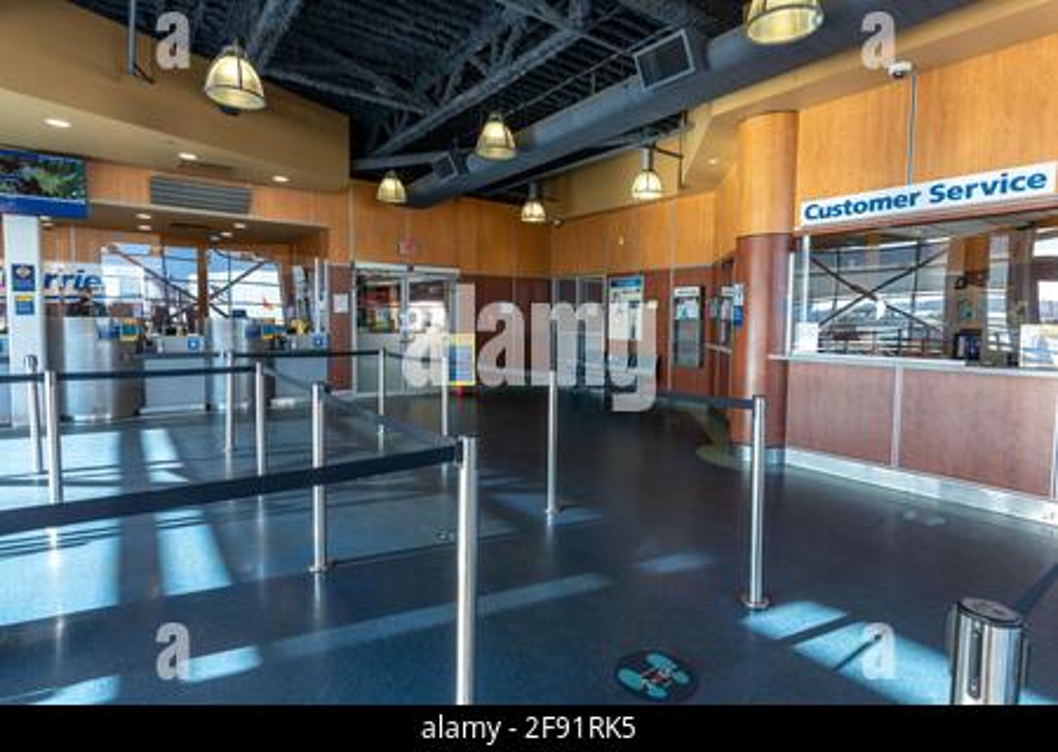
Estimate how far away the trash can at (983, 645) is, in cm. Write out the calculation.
Edges: (987, 599), (987, 704)
Real size ≈ 20.2 cm
Size in the image = 704 − 599 = 105 px
Focal length ≈ 590 px
Distance from the camera = focal length × real size ÷ size in the image = 590 × 20.2 ÷ 105 = 113.5 cm
